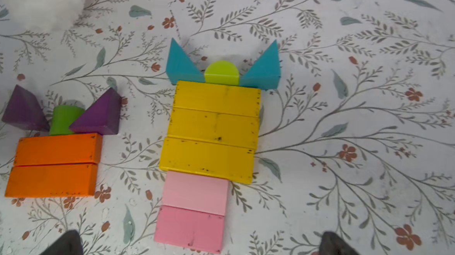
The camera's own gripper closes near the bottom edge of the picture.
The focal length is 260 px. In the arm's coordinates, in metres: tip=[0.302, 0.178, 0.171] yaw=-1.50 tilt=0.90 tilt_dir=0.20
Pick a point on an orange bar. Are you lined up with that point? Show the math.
Orange bar: pixel (63, 149)
Where the gripper would land if lowered straight down: (229, 236)
Offset right in the picture ≈ -0.170 m
Offset up in the picture ≈ 0.075 m
Picture right, in the arm's axes = (cos(yaw), sin(yaw)) = (cos(-1.50), sin(-1.50)) = (0.071, -0.997)
Picture up, in the arm's axes = (-sin(yaw), cos(yaw)) = (0.997, 0.071)
Move = offset right × picture right + offset up × picture up = -0.170 × (0.071, -0.997) + 0.075 × (0.997, 0.071) = (0.063, 0.175) m
New position = tip + move = (0.302, 0.178) + (0.063, 0.175) = (0.365, 0.353) m
Length of the move = √(0.063² + 0.175²) = 0.186 m
Lined up (within 0.02 m)? 0.186 ≥ 0.02, so no
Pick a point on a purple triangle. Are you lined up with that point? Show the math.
Purple triangle: pixel (100, 119)
Where the gripper would land if lowered straight down: (229, 236)
Offset right in the picture ≈ -0.125 m
Offset up in the picture ≈ 0.099 m
Picture right, in the arm's axes = (cos(yaw), sin(yaw)) = (cos(-1.50), sin(-1.50)) = (0.071, -0.997)
Picture up, in the arm's axes = (-sin(yaw), cos(yaw)) = (0.997, 0.071)
Move = offset right × picture right + offset up × picture up = -0.125 × (0.071, -0.997) + 0.099 × (0.997, 0.071) = (0.090, 0.132) m
New position = tip + move = (0.302, 0.178) + (0.090, 0.132) = (0.392, 0.310) m
Length of the move = √(0.090² + 0.132²) = 0.160 m
Lined up (within 0.02 m)? 0.160 ≥ 0.02, so no
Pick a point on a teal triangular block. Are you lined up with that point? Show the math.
Teal triangular block: pixel (262, 77)
Where the gripper would land if lowered straight down: (229, 236)
Offset right in the picture ≈ 0.040 m
Offset up in the picture ≈ 0.136 m
Picture right, in the arm's axes = (cos(yaw), sin(yaw)) = (cos(-1.50), sin(-1.50)) = (0.071, -0.997)
Picture up, in the arm's axes = (-sin(yaw), cos(yaw)) = (0.997, 0.071)
Move = offset right × picture right + offset up × picture up = 0.040 × (0.071, -0.997) + 0.136 × (0.997, 0.071) = (0.138, -0.030) m
New position = tip + move = (0.302, 0.178) + (0.138, -0.030) = (0.440, 0.148) m
Length of the move = √(0.138² + (-0.030)²) = 0.141 m
Lined up (within 0.02 m)? 0.141 ≥ 0.02, so no
